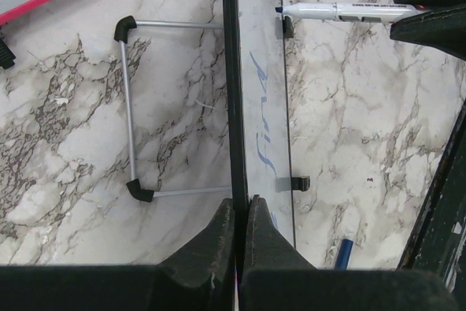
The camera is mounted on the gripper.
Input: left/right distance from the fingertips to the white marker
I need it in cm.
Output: Right 6.4 cm.
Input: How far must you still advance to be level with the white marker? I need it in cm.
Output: 10.1 cm.
